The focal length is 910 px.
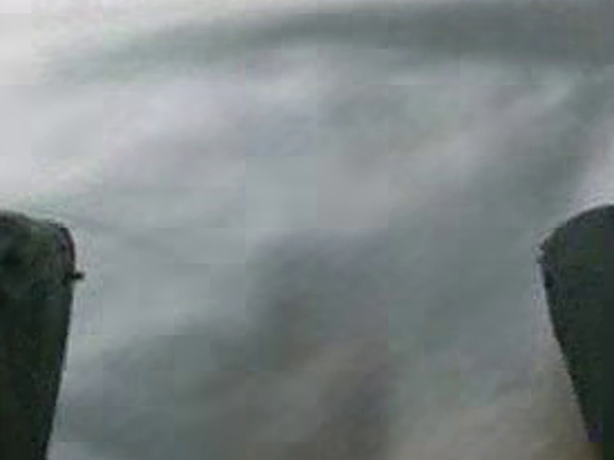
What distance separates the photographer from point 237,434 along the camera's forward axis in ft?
0.627

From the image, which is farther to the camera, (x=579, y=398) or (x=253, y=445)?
(x=253, y=445)

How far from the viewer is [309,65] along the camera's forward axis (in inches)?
7.46

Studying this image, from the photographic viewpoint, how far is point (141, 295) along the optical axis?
18.2 cm

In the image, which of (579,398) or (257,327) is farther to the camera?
(257,327)

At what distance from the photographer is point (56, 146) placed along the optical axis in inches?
7.55

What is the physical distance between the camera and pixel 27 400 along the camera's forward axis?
0.085 meters

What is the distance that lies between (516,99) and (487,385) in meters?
0.060

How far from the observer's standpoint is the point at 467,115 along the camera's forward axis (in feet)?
0.621

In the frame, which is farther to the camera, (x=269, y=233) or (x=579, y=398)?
(x=269, y=233)

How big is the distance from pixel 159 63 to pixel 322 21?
0.036m

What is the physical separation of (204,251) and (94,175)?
0.028 metres

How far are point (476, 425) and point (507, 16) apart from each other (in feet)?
0.283

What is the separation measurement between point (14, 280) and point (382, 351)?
117 mm

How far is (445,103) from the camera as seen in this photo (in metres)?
0.189

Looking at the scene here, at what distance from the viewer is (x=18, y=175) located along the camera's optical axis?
19.0cm

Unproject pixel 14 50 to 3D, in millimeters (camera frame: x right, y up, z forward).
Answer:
(-69, 43, 210)

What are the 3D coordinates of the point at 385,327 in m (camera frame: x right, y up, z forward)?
(0.016, -0.020, 0.188)

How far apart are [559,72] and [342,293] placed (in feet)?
0.213

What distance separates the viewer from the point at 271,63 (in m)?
0.190

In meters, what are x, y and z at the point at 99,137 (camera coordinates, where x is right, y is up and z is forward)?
(-0.044, 0.020, 0.189)
